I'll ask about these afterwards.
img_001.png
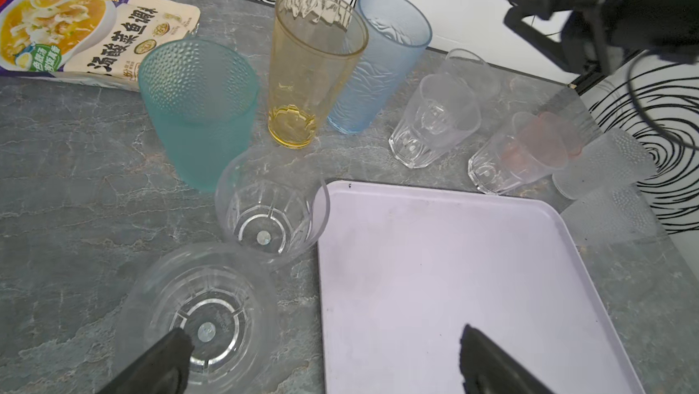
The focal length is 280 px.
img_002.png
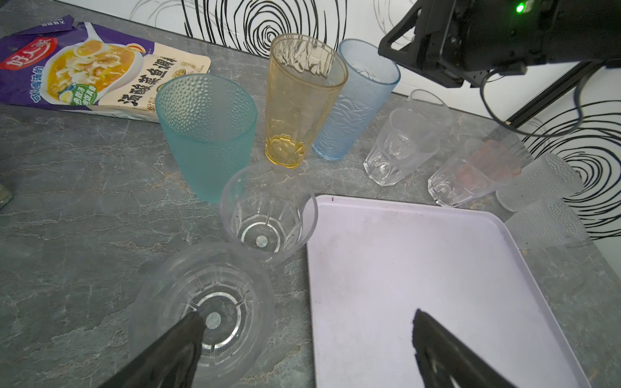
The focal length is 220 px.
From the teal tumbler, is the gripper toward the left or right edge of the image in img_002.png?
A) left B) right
B
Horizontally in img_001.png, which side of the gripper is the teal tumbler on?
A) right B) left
B
